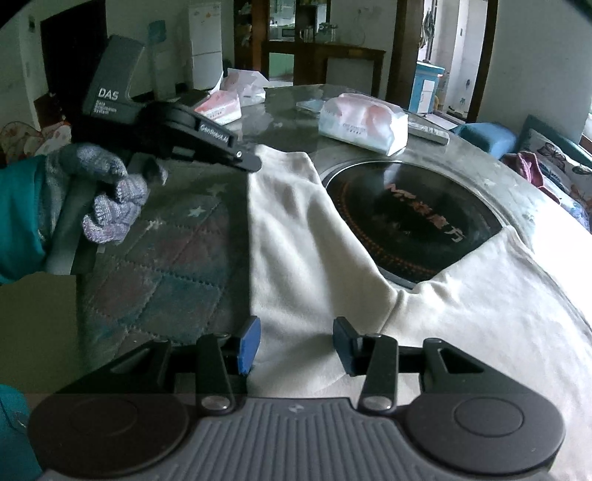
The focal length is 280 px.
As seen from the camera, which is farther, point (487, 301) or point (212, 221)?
point (212, 221)

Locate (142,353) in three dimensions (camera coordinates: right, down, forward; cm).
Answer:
(-4.8, 3.0, 7.3)

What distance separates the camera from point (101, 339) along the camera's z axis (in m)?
0.162

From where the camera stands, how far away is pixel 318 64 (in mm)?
2217

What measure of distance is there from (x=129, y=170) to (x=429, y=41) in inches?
162.69

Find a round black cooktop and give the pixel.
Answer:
(411, 218)

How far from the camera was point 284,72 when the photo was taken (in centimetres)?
321.6

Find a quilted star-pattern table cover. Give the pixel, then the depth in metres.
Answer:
(167, 259), 0.220 metres

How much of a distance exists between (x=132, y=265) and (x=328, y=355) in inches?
7.15

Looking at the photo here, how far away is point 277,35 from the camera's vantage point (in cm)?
331.7

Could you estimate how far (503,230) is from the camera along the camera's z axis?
247mm

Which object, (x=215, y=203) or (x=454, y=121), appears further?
(x=454, y=121)

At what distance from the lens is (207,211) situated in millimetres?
266

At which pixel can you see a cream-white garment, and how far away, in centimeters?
[296,237], 22.7 centimeters

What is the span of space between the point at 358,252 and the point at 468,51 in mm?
4398

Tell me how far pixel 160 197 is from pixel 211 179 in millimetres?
66

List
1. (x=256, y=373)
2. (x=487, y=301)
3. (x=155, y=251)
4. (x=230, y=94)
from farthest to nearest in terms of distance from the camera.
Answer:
(x=230, y=94)
(x=155, y=251)
(x=487, y=301)
(x=256, y=373)

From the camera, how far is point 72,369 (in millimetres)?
141

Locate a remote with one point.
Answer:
[429,133]

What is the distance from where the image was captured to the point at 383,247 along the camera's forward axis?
9.51 inches

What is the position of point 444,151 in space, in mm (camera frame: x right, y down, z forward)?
(266, -188, 416)
